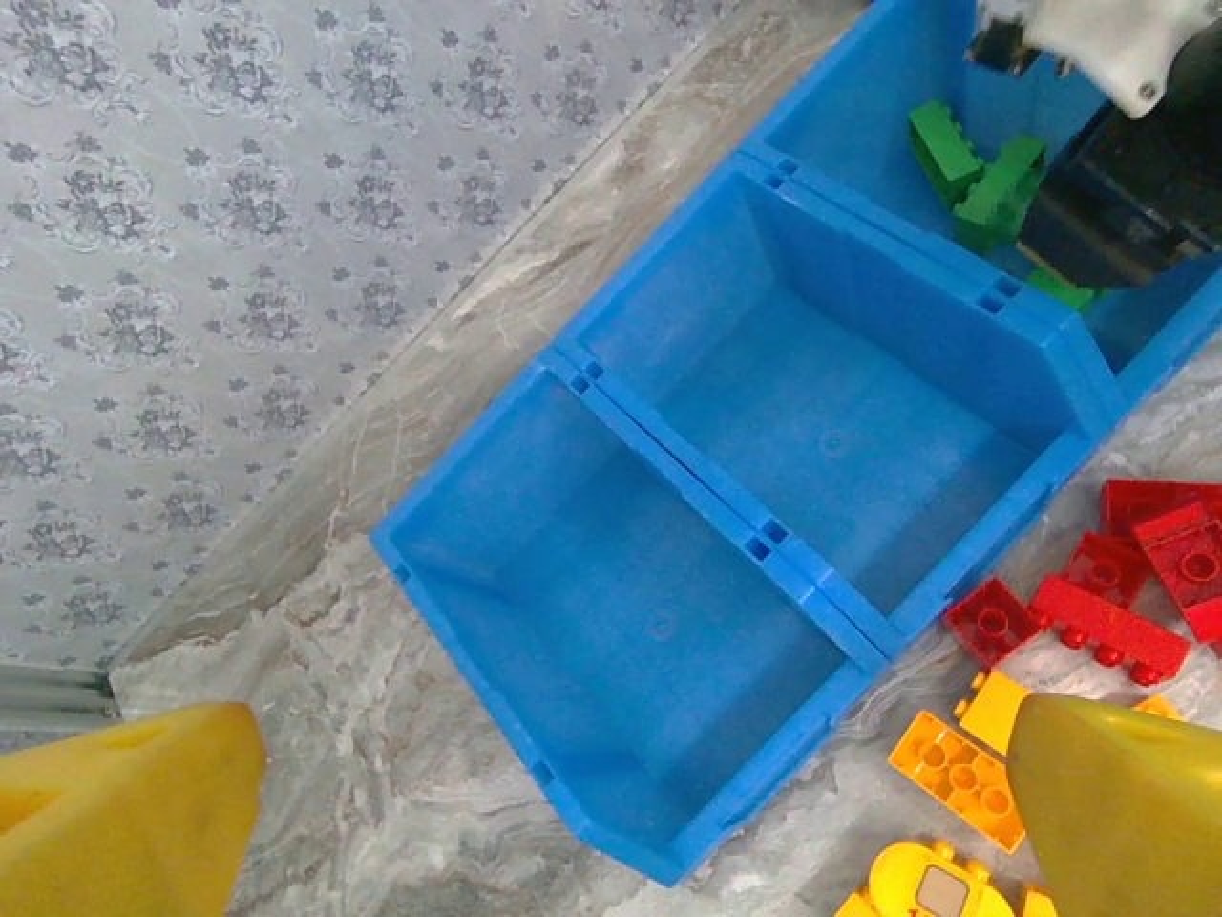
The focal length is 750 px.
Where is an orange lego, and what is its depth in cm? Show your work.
Position in the image: (944, 763)
Edges: (947, 807), (987, 754)
Size in the image = sqrt((987 - 947)^2 + (807 - 754)^2) = 66 px
Physical size ≈ 3.2 cm
Distance = focal length * physical size / size in the image = 750 * 3.2 / 66 = 36.4 cm
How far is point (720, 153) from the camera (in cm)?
57.2
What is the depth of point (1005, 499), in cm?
35.9
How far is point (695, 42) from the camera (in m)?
0.626
